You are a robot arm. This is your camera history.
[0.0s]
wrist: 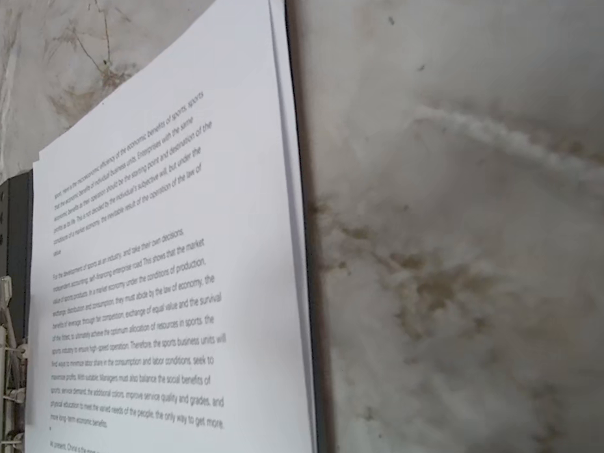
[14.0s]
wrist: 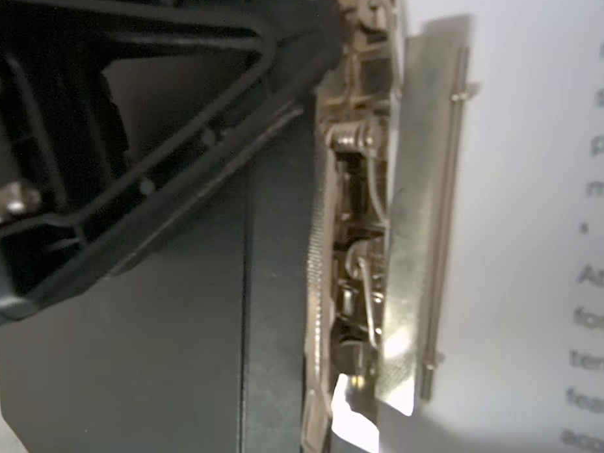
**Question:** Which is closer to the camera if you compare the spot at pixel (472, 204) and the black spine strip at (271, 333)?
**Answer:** spot at pixel (472, 204)

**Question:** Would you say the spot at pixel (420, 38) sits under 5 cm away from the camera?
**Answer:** Nope.

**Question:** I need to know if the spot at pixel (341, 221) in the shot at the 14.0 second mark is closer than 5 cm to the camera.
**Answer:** Nope.

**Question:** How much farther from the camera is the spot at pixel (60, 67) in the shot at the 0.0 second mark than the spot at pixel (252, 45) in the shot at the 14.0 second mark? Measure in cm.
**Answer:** 17.8

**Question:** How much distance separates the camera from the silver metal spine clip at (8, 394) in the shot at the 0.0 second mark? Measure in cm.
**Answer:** 24.5

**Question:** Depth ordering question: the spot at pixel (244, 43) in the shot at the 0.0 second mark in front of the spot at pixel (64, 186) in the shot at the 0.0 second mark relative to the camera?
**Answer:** Yep.

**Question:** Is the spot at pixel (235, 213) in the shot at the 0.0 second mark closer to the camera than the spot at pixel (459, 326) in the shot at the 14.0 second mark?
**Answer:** Nope.

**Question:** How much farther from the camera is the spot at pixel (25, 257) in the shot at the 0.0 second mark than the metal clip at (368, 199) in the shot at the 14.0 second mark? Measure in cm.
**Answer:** 16.8

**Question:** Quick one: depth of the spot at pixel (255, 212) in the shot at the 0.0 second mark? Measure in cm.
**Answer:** 13.9

